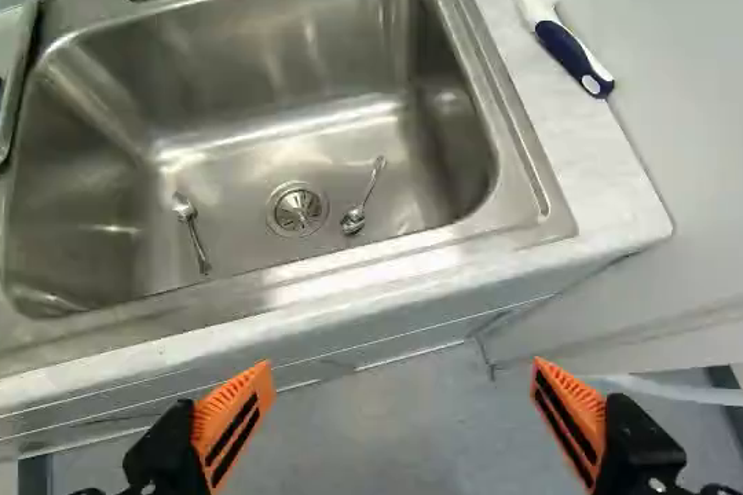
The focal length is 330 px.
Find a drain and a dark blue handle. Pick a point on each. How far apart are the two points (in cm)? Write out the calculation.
Drain: pixel (296, 206), depth ≈ 57.1 cm
Dark blue handle: pixel (553, 35), depth ≈ 36.0 cm
Difference across the image ≈ 37.5 cm
Depth difference = 57.1 − 36.0 = 21.1 cm
Straight-line distance = √(difference across the image² + depth difference²) = √(37.5² + 21.1²) = 43.0 cm
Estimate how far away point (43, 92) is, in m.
0.394
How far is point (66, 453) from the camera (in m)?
1.080
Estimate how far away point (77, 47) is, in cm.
41.7
